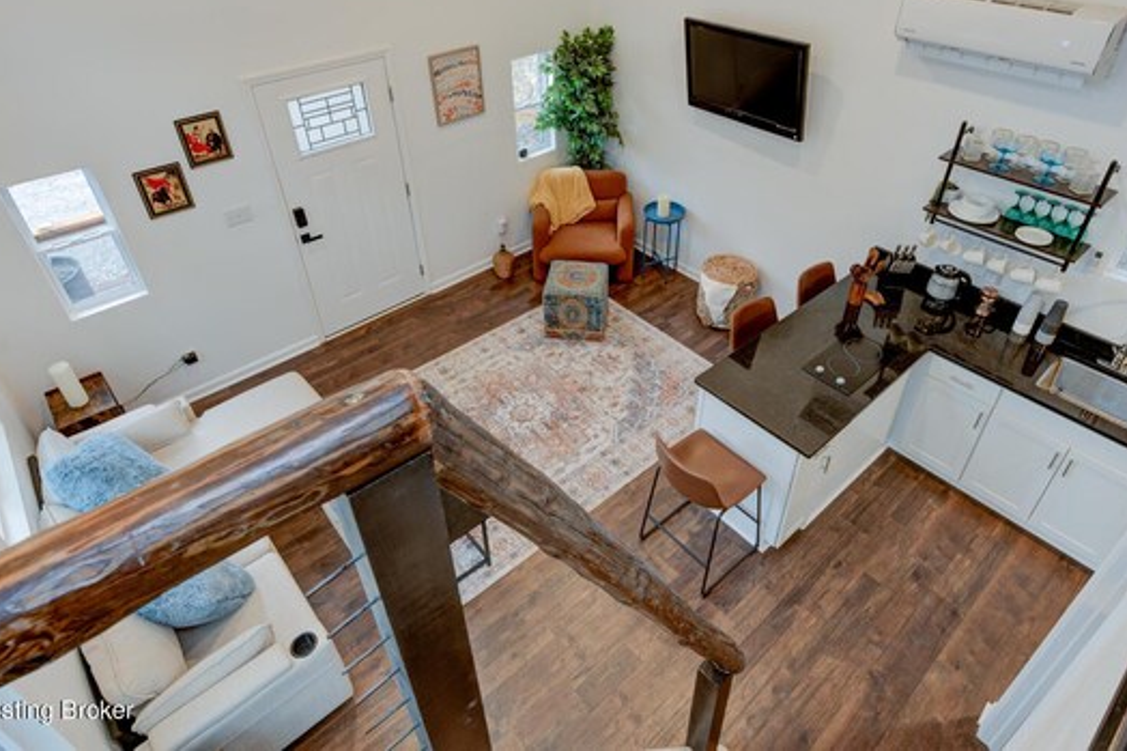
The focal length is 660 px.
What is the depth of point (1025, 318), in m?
3.936
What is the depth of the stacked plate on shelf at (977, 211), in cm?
400.4
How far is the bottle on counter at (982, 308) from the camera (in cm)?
404.7
